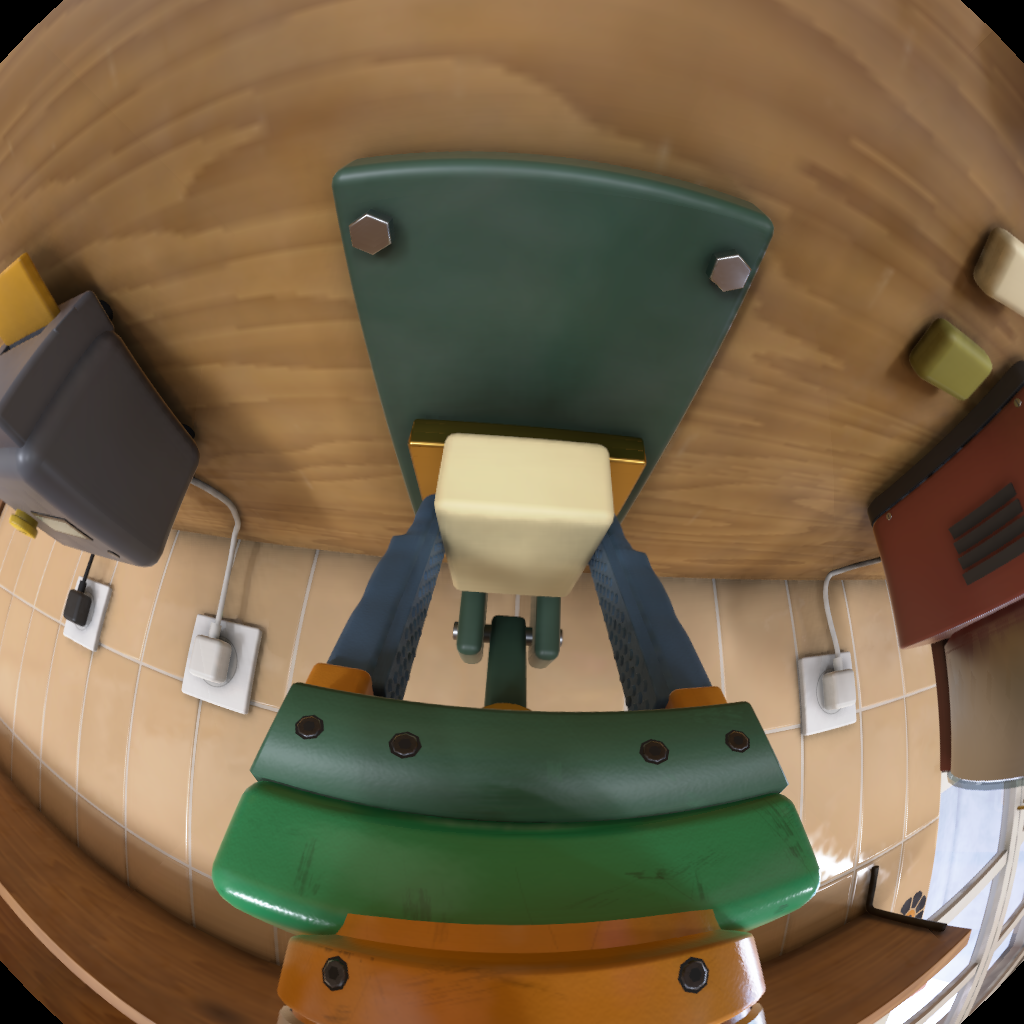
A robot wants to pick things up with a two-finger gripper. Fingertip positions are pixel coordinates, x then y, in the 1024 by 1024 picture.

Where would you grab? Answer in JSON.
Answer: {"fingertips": [[920, 387], [974, 315]]}

